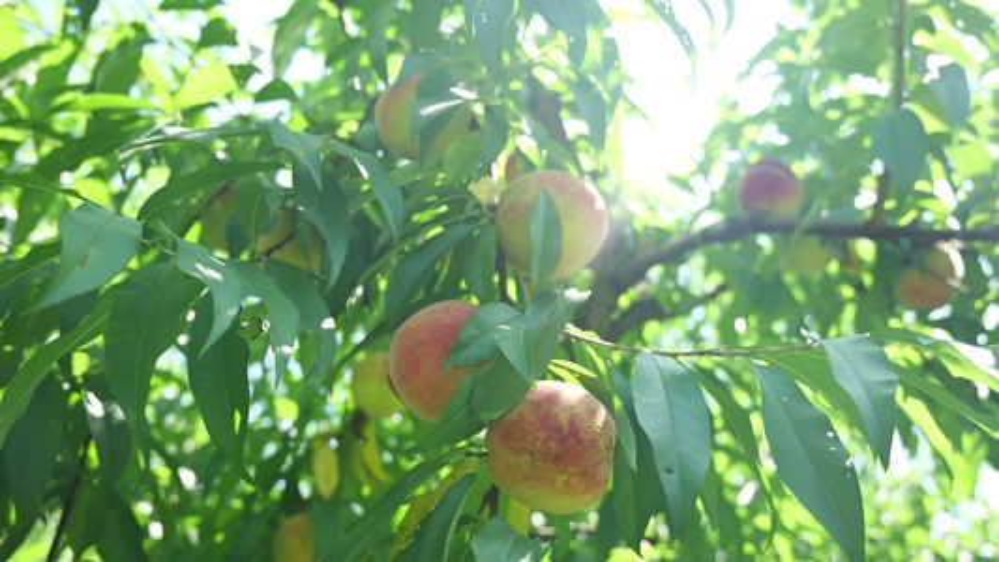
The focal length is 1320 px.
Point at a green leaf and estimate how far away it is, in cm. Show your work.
Pixel: (673, 431)
Endpoints: (660, 358), (685, 534)
Apparent size = √((685 - 660)² + (534 - 358)²) = 178 px
Real size ≈ 9.6 cm
Distance from the camera = focal length × real size / apparent size = 1320 × 9.6 / 178 = 71.2 cm
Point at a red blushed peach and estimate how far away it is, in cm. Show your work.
Pixel: (553, 448)
Endpoints: (516, 499), (593, 396)
Apparent size = √((593 - 516)² + (499 - 396)²) = 129 px
Real size ≈ 7.6 cm
Distance from the camera = focal length × real size / apparent size = 1320 × 7.6 / 129 = 77.8 cm
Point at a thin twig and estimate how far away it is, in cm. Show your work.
Pixel: (690, 353)
Endpoints: (566, 332), (814, 347)
Apparent size = √((814 - 566)² + (347 - 332)²) = 248 px
Real size ≈ 15.0 cm
Distance from the camera = focal length × real size / apparent size = 1320 × 15.0 / 248 = 79.8 cm
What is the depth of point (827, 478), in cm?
70.7
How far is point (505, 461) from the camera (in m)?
0.784
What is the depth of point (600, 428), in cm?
78.9
